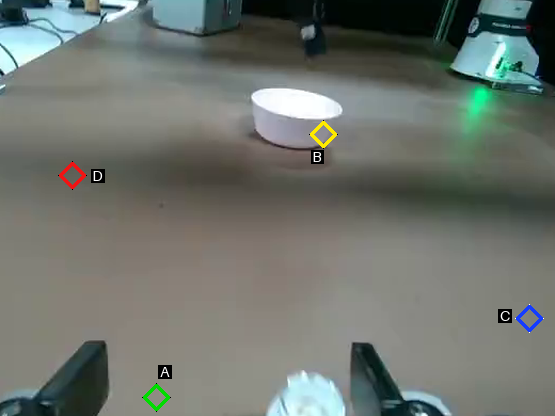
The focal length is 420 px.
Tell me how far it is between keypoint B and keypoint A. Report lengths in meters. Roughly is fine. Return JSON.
{"result_m": 0.39}
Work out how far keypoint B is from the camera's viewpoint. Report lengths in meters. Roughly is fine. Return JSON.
{"result_m": 0.53}
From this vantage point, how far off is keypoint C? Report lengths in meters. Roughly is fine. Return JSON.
{"result_m": 0.32}
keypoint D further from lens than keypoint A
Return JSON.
{"result": true}
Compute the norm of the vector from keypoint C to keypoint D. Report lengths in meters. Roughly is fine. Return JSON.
{"result_m": 0.41}
